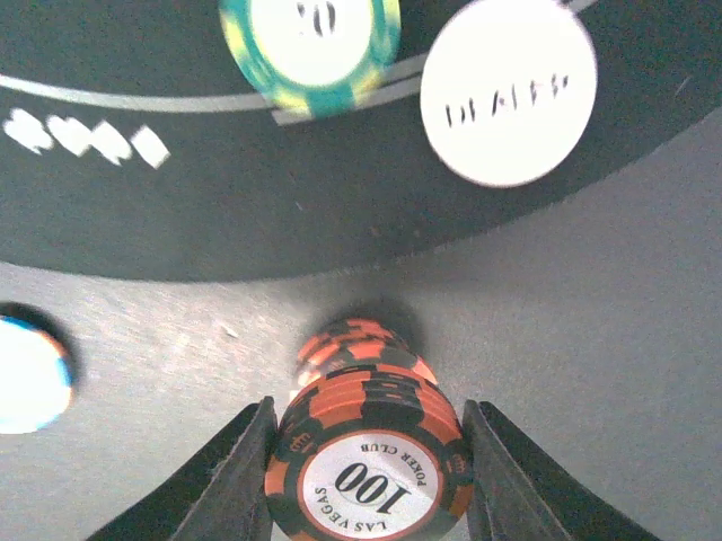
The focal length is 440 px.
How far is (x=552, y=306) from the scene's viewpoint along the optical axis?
0.470 feet

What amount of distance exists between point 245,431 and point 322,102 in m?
0.075

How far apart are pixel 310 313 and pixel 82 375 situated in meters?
0.078

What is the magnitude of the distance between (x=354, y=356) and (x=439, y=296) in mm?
37

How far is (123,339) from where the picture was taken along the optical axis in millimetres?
140

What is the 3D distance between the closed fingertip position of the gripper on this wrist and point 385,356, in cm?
2.5

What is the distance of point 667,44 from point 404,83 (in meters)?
0.073

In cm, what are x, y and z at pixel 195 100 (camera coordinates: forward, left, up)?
(11.9, 4.4, 4.6)

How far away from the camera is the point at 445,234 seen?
0.133 meters

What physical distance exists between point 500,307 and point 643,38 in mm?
85

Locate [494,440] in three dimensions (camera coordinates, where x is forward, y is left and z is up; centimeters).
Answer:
(7.3, -2.3, -2.8)

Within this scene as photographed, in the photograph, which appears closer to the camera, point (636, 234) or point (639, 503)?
point (636, 234)

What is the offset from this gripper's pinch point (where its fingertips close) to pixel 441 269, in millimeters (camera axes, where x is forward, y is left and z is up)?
(43, -24, 34)

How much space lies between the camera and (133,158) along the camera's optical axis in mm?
123

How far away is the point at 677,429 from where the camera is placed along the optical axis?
0.522ft

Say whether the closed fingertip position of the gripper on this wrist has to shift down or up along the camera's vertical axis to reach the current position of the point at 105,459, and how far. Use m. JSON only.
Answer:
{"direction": "down", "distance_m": 0.032}

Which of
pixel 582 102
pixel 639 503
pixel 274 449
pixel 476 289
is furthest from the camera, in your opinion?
pixel 639 503

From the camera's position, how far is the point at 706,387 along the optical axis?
0.507 feet

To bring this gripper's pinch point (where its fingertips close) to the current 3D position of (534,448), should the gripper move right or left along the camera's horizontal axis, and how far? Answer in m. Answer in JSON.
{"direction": "right", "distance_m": 0.025}

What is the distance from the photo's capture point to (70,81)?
0.116m

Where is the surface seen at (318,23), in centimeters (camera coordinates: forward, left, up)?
(9.9, 0.9, 5.6)

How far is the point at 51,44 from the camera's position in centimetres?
11.4

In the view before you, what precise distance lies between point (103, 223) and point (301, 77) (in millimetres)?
73

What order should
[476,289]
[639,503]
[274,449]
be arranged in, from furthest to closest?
[639,503] → [476,289] → [274,449]

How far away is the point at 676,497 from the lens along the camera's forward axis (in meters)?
0.168

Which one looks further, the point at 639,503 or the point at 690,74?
the point at 639,503

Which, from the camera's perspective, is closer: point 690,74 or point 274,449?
point 274,449
